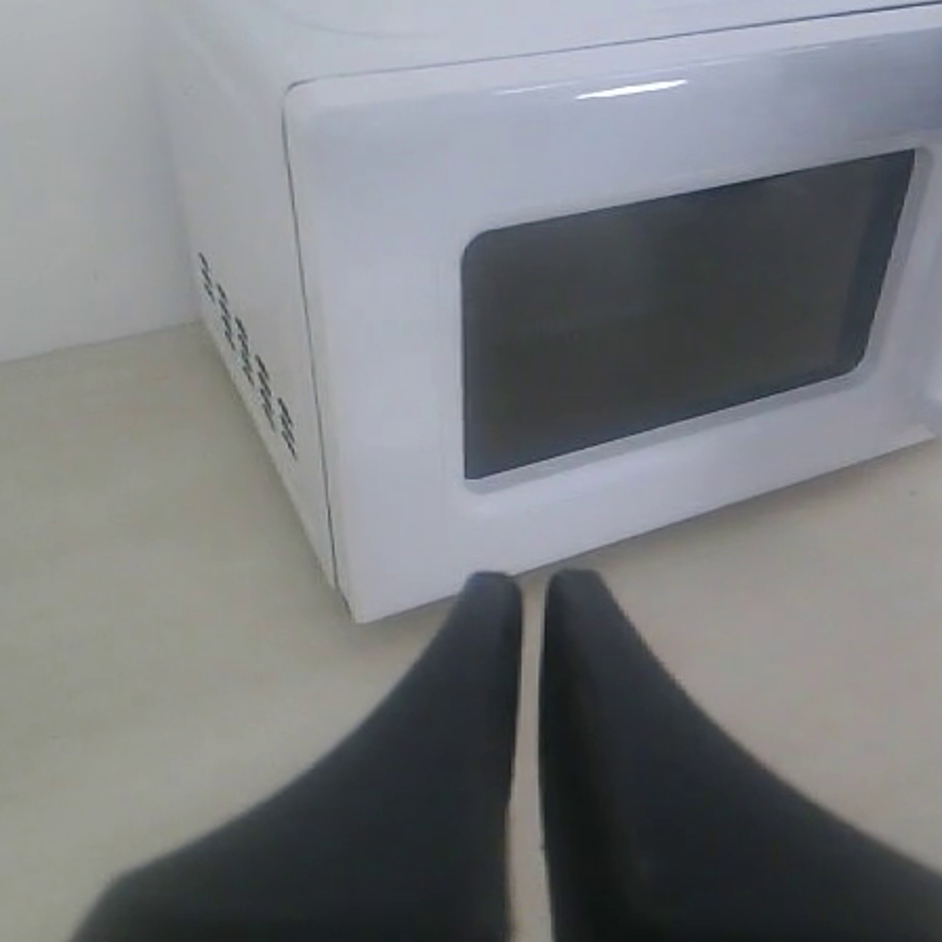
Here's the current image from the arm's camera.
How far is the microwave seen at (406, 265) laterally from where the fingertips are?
5.0 cm to the left

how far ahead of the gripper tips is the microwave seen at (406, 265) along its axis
24.8 cm

